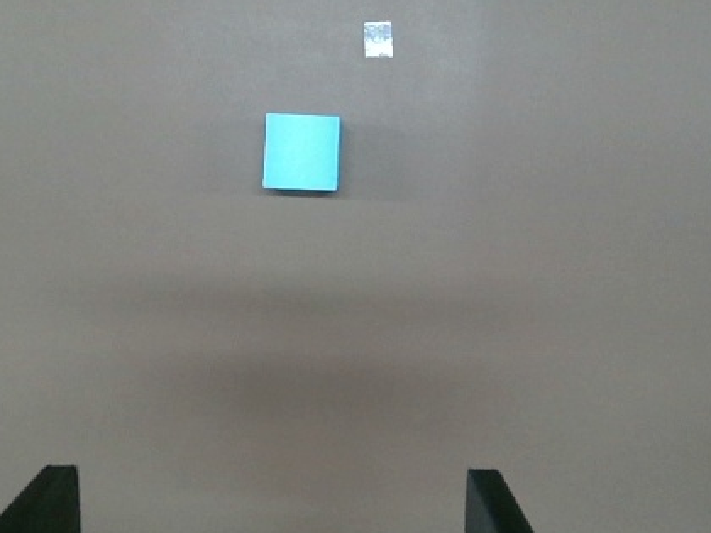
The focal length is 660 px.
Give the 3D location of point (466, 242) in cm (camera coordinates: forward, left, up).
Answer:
(60.9, -10.1, 2.2)

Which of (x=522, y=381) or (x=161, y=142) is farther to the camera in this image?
(x=522, y=381)

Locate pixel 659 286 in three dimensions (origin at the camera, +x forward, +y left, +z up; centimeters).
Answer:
(62.1, -27.9, -1.8)

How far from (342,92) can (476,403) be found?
317 millimetres

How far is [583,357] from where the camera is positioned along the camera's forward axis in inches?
24.86

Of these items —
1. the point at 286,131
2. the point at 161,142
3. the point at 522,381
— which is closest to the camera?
the point at 286,131

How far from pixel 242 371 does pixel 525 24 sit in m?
0.408

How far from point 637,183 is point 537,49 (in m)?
0.151

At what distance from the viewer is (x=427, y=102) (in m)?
0.585

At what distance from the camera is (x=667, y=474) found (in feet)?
2.148

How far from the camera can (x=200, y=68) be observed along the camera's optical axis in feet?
1.882

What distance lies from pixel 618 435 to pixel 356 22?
0.458 metres

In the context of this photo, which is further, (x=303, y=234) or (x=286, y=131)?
(x=303, y=234)

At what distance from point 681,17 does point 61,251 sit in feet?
1.959

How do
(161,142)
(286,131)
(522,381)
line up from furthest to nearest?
(522,381)
(161,142)
(286,131)

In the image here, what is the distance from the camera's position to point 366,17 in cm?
57.0

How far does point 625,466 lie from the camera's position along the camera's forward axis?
652 mm

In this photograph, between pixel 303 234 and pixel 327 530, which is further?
pixel 327 530

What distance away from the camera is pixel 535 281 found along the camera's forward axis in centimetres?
61.7

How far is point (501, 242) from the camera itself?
610 mm

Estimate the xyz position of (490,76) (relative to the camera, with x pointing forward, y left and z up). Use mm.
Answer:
(582, -119, 169)

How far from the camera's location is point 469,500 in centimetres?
15.1

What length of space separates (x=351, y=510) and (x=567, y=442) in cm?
21.9
